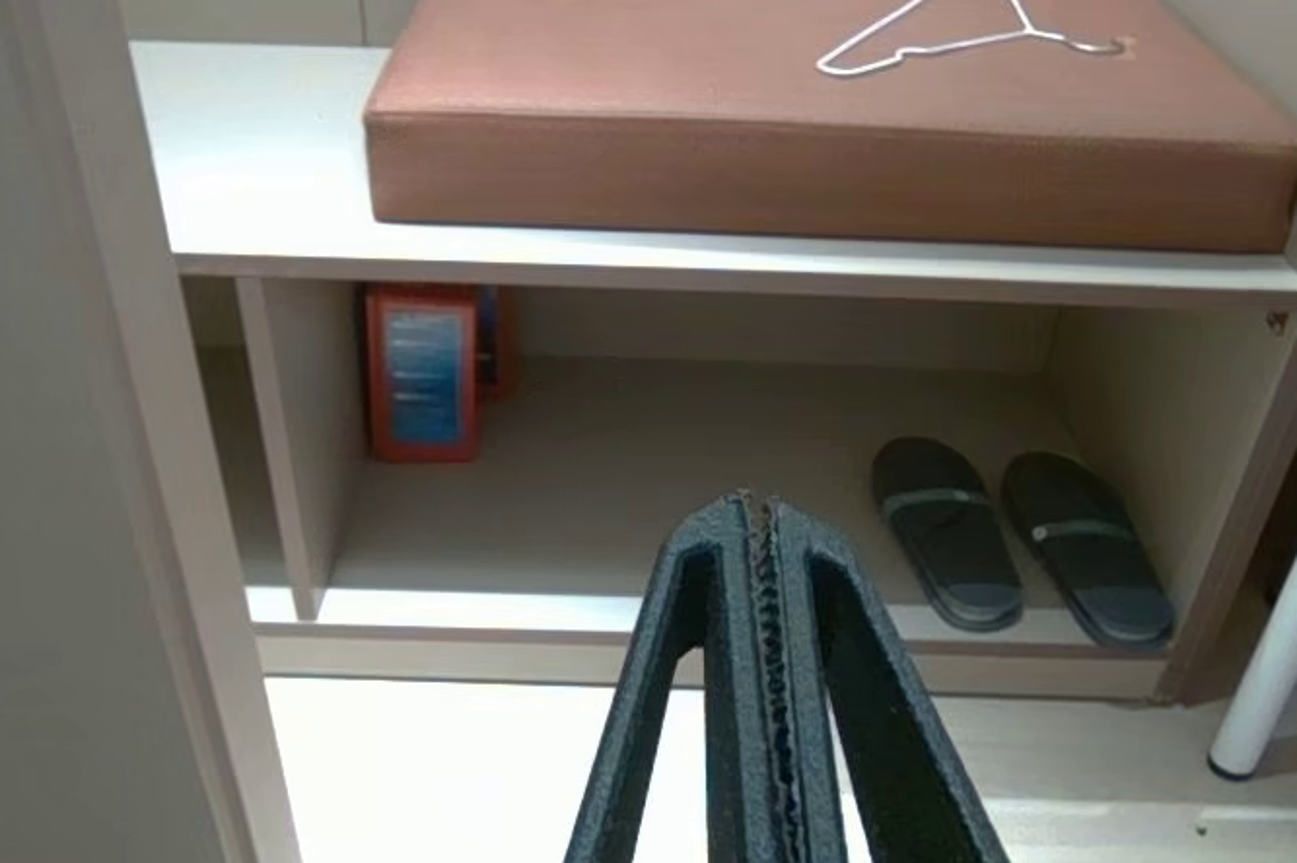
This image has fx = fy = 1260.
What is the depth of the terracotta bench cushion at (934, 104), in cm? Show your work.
True span ≈ 67.0 cm
Edge pixels: (377, 83), (1290, 118)
Span in the image = √((1290 - 377)² + (118 - 83)²) = 914 px
Distance = focal length · true span / span in the image = 1260 · 67.0 / 914 = 92.4 cm
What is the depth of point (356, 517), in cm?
123.7
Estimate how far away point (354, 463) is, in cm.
124.0
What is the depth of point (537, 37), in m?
0.988
